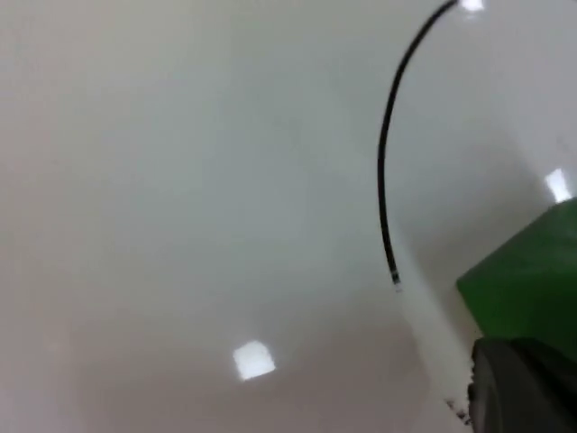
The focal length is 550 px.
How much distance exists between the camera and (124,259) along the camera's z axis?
12.9 cm

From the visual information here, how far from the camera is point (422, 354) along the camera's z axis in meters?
0.151

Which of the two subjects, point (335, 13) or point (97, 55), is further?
point (335, 13)

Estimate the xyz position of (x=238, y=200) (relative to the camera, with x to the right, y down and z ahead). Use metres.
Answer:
(-0.014, -0.007, 0.140)

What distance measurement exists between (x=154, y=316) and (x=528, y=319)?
8.6 cm

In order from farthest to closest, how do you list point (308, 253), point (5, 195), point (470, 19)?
1. point (470, 19)
2. point (308, 253)
3. point (5, 195)

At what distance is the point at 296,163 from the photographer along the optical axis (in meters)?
0.146

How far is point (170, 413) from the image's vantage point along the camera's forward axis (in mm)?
127

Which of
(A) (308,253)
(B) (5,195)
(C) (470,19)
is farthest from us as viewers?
(C) (470,19)

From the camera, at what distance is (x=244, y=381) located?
0.440 feet

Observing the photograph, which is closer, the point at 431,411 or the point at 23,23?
the point at 23,23

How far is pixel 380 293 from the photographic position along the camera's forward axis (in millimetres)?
149

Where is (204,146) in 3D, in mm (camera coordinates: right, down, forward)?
(-22, -20, 139)

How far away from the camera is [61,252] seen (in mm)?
125

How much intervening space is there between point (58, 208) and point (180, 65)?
4.6 centimetres

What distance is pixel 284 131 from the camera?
0.481 ft

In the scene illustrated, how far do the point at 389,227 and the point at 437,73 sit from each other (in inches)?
2.00

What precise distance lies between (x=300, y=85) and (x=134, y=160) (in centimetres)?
4.9

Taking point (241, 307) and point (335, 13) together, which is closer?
point (241, 307)

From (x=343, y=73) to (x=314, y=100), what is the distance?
0.012m

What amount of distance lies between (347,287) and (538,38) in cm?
10.8

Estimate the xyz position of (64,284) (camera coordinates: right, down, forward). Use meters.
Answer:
(-0.051, 0.013, 0.124)

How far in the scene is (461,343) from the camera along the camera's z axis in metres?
0.155
